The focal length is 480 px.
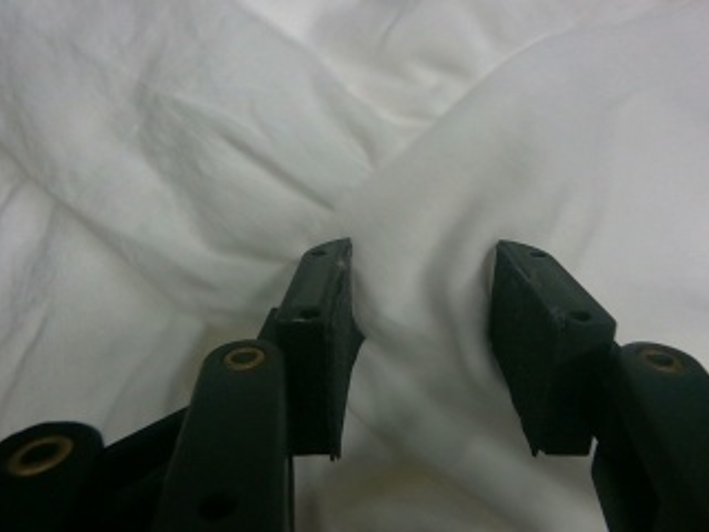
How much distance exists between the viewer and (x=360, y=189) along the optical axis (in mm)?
139

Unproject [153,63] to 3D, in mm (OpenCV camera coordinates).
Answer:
(-65, -67, 160)

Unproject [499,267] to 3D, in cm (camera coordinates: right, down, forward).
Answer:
(3.3, 0.0, 10.7)

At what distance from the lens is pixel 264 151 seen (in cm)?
14.1

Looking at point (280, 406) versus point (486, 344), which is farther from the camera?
point (486, 344)

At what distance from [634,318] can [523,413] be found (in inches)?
2.05

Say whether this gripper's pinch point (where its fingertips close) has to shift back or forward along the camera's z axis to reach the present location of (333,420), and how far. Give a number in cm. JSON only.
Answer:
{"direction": "back", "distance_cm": 3.2}

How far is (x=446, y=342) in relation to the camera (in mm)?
113

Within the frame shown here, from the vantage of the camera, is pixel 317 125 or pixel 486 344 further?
pixel 317 125

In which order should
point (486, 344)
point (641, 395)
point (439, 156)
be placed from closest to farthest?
point (641, 395) → point (486, 344) → point (439, 156)

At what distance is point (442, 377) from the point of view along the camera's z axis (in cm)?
10.9

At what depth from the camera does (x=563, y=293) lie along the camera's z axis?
8.2cm

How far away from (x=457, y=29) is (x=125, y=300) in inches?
5.26

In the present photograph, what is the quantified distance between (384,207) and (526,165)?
0.04 meters

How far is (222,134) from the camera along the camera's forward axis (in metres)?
0.14

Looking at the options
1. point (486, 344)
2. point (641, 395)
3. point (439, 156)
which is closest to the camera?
point (641, 395)

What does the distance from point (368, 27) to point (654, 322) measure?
128 millimetres

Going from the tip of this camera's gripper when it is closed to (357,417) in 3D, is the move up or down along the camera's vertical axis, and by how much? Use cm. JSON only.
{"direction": "down", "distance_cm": 2.6}

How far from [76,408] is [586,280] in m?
0.12

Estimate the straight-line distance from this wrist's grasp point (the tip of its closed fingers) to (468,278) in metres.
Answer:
0.02

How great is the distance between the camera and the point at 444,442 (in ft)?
0.34

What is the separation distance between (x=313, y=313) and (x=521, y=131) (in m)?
0.10

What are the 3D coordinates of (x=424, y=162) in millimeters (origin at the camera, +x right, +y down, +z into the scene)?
(21, -30, 140)

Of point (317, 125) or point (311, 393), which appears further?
point (317, 125)

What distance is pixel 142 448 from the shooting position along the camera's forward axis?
2.60 inches

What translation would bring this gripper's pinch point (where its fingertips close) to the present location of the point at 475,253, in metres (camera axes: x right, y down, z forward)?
(0.016, -0.011, 0.012)

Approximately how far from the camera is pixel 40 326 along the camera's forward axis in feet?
0.38
